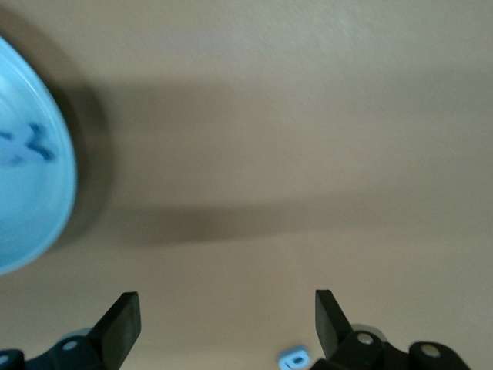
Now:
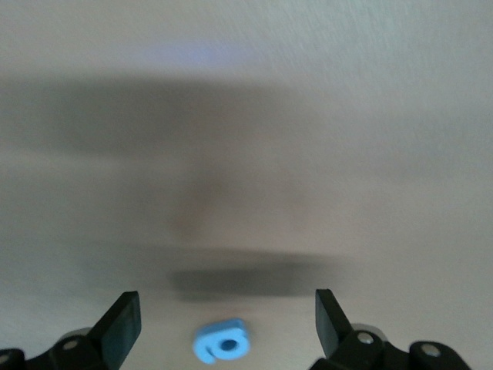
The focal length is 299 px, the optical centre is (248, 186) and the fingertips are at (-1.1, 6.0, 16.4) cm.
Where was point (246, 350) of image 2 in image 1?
[307, 362]
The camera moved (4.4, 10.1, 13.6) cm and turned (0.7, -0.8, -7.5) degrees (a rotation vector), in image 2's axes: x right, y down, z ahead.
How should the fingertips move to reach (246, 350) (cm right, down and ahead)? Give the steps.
Same point in image 1: (307, 362)
Lens distortion: small
With the camera's turn undone = (307, 362) rotated by (-0.7, 0.8, 7.5) degrees = (288, 374)
Parallax in x = 288 - 246 = 42 px
Pixels from centre = 288 - 248 = 40 px
Depth = (focal length * move right - pixels from centre * move ahead) / parallax = (299 * 4.4 - 40 * 13.6) / 42 = (1315.6 - 544) / 42 = 771.6 / 42 = 18.4 cm
Right of the camera ~ -0.1 cm
Down from the camera ~ 10.2 cm
Offset = (right, down, depth) - fingertips = (-0.1, 10.2, 18.4) - (-1.1, 6.0, 16.4) = (1.0, 4.2, 2.0) cm
Would closing now pinch that exact spot? no
